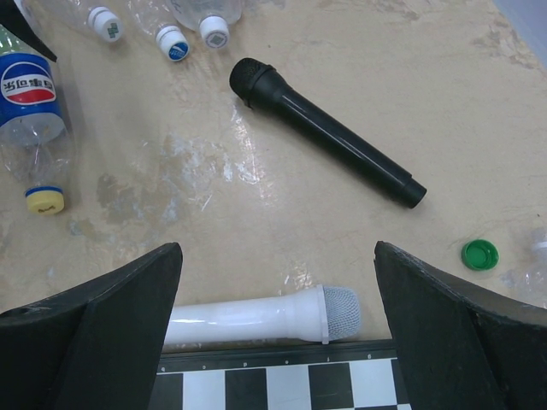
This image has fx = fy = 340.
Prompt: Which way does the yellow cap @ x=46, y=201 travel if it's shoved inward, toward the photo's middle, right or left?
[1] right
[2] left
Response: [1]

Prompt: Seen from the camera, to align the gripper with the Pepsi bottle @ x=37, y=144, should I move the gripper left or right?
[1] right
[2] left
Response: [2]

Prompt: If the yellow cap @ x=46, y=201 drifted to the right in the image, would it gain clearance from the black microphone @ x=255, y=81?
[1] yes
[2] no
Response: [2]

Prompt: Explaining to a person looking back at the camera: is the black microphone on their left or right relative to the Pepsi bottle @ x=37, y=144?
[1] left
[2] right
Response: [1]

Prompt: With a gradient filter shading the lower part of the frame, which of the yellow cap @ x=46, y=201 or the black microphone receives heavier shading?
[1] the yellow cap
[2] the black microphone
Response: [1]

